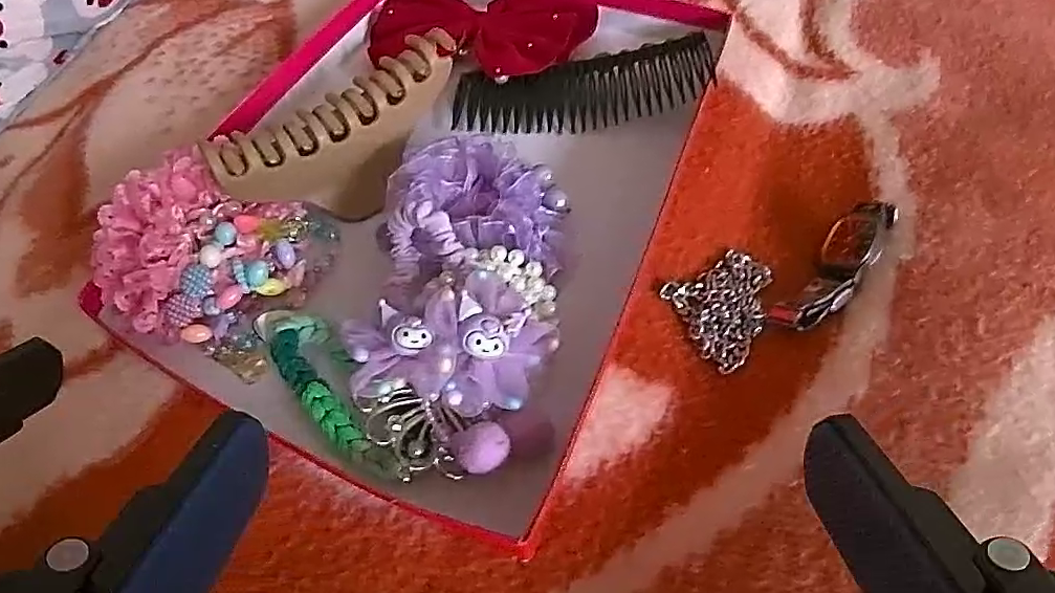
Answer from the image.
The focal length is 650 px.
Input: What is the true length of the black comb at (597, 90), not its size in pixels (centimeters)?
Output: 13.0
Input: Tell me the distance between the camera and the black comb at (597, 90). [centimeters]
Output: 31.7
